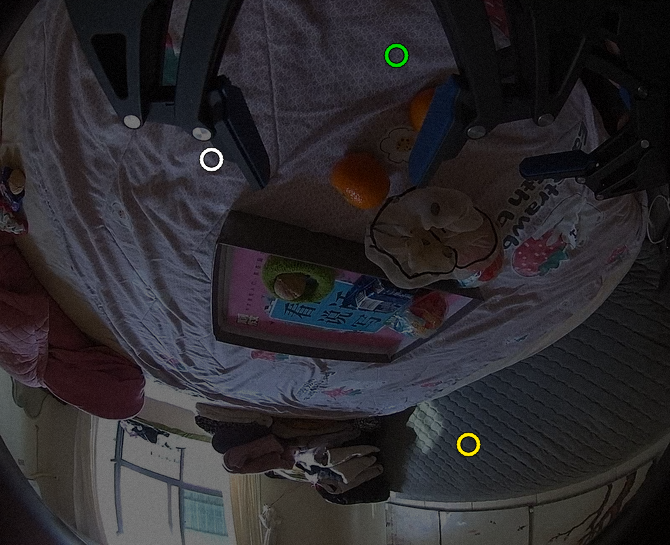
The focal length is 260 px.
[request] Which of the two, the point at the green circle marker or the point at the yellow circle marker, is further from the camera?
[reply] The point at the yellow circle marker
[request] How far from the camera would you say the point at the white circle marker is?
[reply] 16.7 centimetres
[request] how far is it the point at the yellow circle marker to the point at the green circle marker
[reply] 117.9 centimetres
